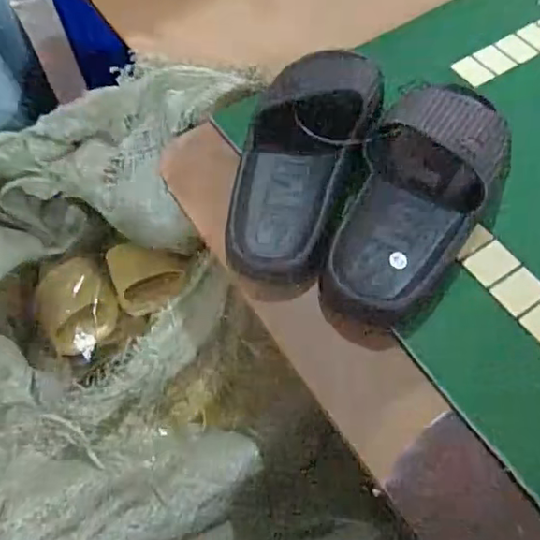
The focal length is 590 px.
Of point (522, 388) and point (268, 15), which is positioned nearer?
point (522, 388)

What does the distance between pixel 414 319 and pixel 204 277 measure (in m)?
0.234

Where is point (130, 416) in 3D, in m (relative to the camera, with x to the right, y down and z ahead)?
(-0.132, 0.138, 0.574)

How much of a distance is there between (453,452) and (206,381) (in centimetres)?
28.9

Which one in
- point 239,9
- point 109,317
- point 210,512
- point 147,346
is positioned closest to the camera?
point 210,512

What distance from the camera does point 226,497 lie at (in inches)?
20.42

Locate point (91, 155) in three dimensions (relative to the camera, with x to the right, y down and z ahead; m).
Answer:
(-0.212, -0.136, 0.701)

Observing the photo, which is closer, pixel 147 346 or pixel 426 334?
pixel 426 334

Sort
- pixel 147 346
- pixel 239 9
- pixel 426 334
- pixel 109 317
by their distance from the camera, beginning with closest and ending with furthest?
1. pixel 426 334
2. pixel 147 346
3. pixel 239 9
4. pixel 109 317

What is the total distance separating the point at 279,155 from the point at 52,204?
0.466 m

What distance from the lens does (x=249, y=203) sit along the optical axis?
1.621 feet

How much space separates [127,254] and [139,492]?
0.432 metres

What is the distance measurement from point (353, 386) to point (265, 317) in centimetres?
8.7

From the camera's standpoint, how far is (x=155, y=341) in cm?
59.2

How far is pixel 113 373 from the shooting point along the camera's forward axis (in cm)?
59.2

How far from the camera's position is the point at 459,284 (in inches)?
18.04

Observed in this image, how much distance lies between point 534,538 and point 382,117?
320mm

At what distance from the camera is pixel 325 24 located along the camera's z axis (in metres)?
0.745

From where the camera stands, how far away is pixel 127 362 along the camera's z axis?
1.936ft

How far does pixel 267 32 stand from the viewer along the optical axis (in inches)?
27.90

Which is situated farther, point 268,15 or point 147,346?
point 268,15

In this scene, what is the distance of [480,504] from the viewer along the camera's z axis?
38.4cm

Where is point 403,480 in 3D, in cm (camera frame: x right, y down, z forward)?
(8.8, 13.7, 39.3)
